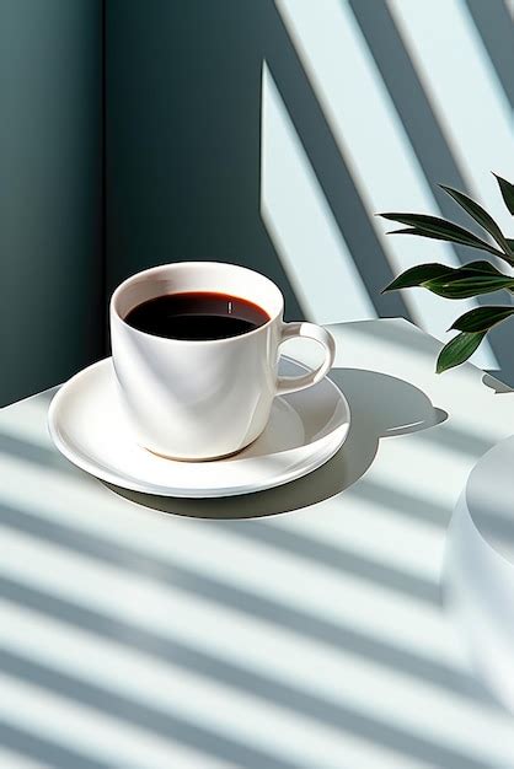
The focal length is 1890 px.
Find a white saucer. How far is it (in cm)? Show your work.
Location: (240, 473)
Opposite edges: (51, 434), (341, 444)
Size in the image = √((341 − 51)² + (444 − 434)²) = 290 px
Physical size ≈ 14.8 cm
Distance from the camera = focal length × physical size ÷ size in the image = 1890 × 14.8 ÷ 290 = 96.5 cm
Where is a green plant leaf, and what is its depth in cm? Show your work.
Location: (440, 231)
Opposite edges: (379, 214), (513, 258)
Size in the image = √((513 − 379)² + (258 − 214)²) = 141 px
Physical size ≈ 6.5 cm
Distance from the camera = focal length × physical size ÷ size in the image = 1890 × 6.5 ÷ 141 = 87.1 cm
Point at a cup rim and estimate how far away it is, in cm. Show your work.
Location: (193, 264)
Opposite edges: (111, 296), (283, 305)
Size in the image = √((283 − 111)² + (305 − 296)²) = 172 px
Physical size ≈ 8.8 cm
Distance from the camera = focal length × physical size ÷ size in the image = 1890 × 8.8 ÷ 172 = 96.7 cm
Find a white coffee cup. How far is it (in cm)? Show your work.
Location: (204, 370)
Opposite edges: (128, 414), (283, 308)
Size in the image = √((283 − 128)² + (414 − 308)²) = 188 px
Physical size ≈ 9.2 cm
Distance from the camera = focal length × physical size ÷ size in the image = 1890 × 9.2 ÷ 188 = 92.5 cm
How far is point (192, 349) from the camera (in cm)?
90.4
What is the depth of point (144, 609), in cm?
88.0
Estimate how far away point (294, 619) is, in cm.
87.9
